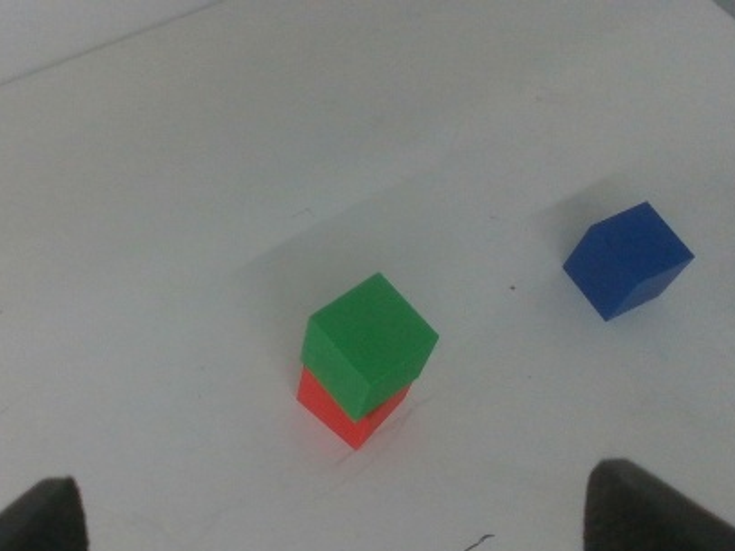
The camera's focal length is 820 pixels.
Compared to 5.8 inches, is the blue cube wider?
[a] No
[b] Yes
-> a
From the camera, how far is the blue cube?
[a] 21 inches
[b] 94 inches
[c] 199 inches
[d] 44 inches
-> a
